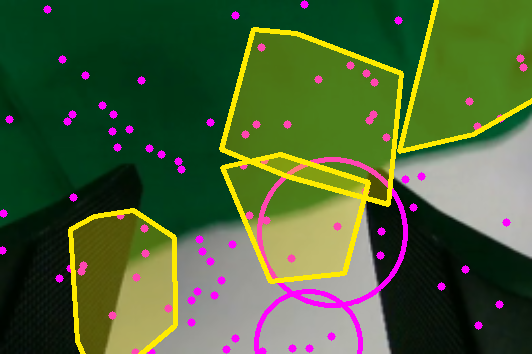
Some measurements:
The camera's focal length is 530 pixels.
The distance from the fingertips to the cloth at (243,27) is 10.1 cm.
